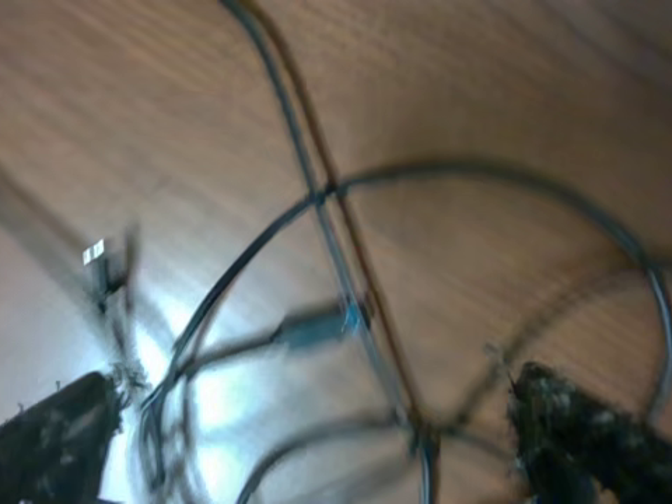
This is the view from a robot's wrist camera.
distance from camera to point (142, 333)?
Answer: 8.3in
how far away is point (485, 370) from the camera in this shot
Answer: 8.1in
What is the Euclidean distance between point (536, 147) and point (658, 385)?
Answer: 4.5in
Tell me if point (658, 385) is nearer to the camera than 19in. Yes or no?
Answer: yes
How far is point (485, 370) from point (79, 20)?
Answer: 9.5in
Point (403, 480) is less than 10in from camera, true? Yes or no?
Answer: yes
need distance point (403, 480) to point (133, 27)
Answer: 9.5in
From this vantage point, how far off is point (79, 20)?
Answer: 7.7in
